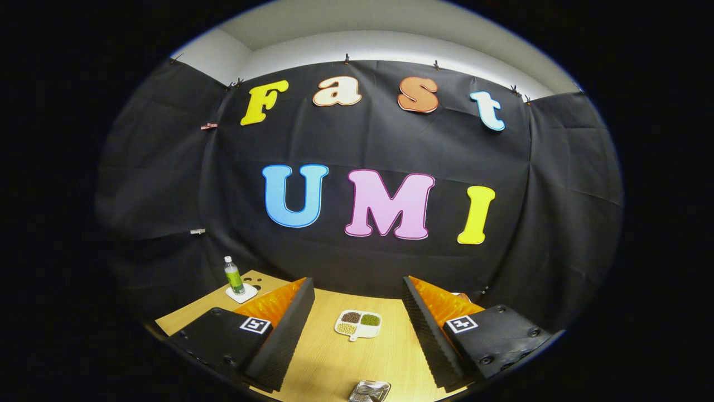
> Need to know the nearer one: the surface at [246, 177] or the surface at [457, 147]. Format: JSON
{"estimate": "surface at [457, 147]"}
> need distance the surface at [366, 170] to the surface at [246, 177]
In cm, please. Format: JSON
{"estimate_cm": 64.7}
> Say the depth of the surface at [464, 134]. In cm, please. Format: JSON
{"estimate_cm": 68.6}
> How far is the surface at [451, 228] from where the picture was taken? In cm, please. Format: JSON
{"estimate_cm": 75.5}
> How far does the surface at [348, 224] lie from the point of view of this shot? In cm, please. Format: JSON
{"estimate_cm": 80.7}
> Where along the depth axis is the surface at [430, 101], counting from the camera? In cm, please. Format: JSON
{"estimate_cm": 69.0}
